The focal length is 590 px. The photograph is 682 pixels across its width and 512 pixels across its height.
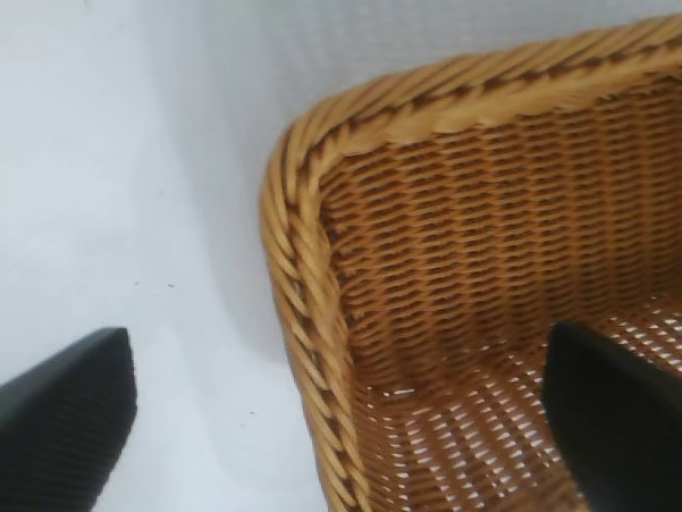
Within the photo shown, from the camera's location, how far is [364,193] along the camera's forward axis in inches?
9.98

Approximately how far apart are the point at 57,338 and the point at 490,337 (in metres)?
0.200

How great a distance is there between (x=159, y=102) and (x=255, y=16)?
0.054 m

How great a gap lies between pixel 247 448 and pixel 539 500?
0.137 m

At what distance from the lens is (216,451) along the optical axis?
11.32 inches

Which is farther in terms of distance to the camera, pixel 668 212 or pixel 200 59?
pixel 668 212

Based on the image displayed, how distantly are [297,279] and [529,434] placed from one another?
15.5 centimetres

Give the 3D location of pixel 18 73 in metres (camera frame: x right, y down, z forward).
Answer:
(-0.121, -0.069, 0.222)

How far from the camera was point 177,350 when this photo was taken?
26.7cm

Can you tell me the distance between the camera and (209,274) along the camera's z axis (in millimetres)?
263

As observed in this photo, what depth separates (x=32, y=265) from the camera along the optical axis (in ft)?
0.783

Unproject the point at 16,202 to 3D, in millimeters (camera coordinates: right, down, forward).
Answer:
(-127, -21, 232)

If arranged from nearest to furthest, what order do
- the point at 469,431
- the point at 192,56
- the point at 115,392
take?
the point at 115,392
the point at 192,56
the point at 469,431

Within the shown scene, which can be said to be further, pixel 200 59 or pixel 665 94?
pixel 665 94

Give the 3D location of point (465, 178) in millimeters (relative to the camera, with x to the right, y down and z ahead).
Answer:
(57, -35, 267)

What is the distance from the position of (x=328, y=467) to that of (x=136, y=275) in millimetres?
121

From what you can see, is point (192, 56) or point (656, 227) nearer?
point (192, 56)

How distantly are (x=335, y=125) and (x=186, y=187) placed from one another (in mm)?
105

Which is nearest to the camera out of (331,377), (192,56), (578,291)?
(331,377)

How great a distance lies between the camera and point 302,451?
0.303 metres

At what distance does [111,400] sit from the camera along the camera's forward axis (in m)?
0.113

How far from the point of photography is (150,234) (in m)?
0.251

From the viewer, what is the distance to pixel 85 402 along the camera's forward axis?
4.07 inches
